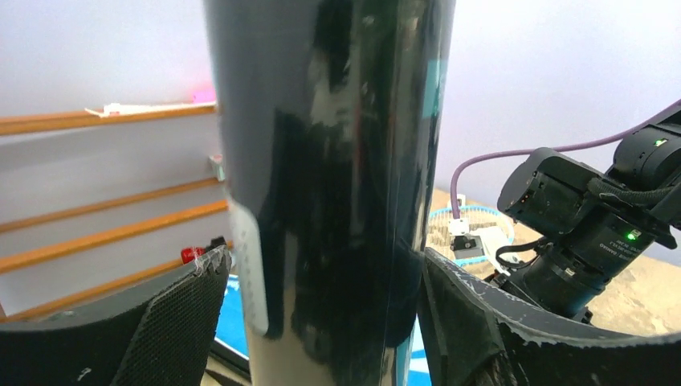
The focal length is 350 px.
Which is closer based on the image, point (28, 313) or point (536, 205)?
point (536, 205)

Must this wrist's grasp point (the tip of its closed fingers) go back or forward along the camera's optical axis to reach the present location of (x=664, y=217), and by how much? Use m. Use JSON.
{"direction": "forward", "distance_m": 0.108}

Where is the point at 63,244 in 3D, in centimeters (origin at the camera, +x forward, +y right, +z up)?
(40.3, -33.4, -5.7)

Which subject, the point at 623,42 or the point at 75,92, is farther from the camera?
the point at 623,42

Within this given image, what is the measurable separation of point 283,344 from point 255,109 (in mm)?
66

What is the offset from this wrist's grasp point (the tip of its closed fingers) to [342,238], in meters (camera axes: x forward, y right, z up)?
(-0.063, 0.007, 0.015)

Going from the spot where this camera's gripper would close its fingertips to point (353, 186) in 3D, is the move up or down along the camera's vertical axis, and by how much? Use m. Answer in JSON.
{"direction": "up", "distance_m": 0.027}

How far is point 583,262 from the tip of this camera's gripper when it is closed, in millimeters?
269

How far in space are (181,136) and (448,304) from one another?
1.899ft

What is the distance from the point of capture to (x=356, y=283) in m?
0.09

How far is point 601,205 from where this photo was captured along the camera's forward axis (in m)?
0.28

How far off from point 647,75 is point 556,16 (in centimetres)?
20.9

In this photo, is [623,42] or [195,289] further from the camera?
[623,42]

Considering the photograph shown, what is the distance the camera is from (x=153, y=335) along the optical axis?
8.9cm

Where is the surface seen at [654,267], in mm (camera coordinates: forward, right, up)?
(605, 548, -125)

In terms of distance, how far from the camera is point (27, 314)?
0.50 m

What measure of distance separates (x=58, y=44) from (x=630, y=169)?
68.1 centimetres

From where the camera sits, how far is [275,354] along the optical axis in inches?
4.02

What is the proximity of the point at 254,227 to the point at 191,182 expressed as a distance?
57.8 centimetres

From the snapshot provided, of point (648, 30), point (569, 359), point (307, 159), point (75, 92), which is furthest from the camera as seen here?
point (648, 30)

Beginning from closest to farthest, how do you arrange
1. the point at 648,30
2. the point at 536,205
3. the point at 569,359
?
the point at 569,359, the point at 536,205, the point at 648,30

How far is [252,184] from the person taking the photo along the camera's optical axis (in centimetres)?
8.3

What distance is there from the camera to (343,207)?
82mm

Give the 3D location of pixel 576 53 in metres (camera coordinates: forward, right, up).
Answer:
(0.687, 0.464, 0.287)

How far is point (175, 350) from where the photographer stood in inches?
3.98

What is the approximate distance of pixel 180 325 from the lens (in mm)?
104

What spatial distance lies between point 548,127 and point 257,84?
2.765 feet
